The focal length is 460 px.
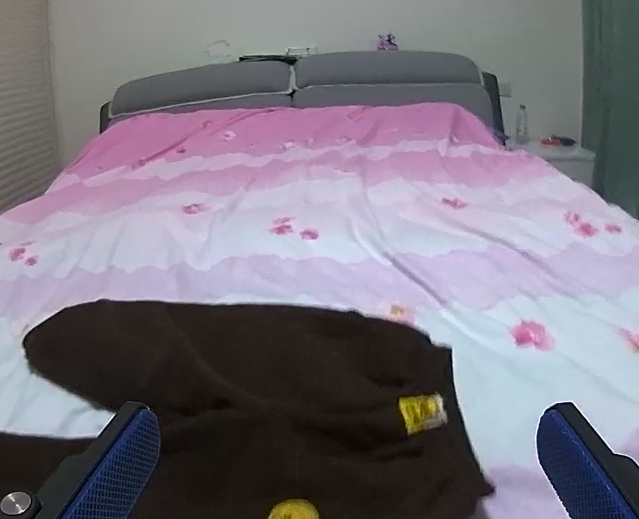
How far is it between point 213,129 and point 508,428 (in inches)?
58.80

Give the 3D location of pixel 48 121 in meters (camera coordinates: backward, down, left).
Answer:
(-2.209, -0.781, 1.546)

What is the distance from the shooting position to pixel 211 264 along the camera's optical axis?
72.6 centimetres

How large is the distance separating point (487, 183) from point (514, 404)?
68.8cm

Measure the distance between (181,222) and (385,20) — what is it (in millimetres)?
1780

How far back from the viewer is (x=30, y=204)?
121.1 cm

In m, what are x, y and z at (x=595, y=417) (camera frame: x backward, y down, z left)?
(-0.386, 0.160, -0.277)

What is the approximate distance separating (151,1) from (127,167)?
1.249m

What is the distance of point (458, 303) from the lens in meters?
0.595

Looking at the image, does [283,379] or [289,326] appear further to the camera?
[289,326]

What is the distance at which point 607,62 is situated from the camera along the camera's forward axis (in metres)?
1.786

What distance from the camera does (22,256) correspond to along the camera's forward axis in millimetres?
830

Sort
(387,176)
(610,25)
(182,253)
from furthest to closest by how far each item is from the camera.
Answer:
1. (610,25)
2. (387,176)
3. (182,253)

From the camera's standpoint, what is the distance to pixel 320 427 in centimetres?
40.9

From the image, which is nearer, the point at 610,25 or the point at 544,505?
the point at 544,505

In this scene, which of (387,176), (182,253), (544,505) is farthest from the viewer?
(387,176)

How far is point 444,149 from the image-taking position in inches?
50.88

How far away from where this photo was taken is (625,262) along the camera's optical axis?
62.1cm

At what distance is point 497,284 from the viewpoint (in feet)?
2.034

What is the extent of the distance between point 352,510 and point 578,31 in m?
2.605

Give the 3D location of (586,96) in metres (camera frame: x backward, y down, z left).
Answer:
(-2.108, -0.908, -1.443)

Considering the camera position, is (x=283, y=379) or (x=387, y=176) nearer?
(x=283, y=379)

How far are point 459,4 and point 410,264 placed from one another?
6.488ft
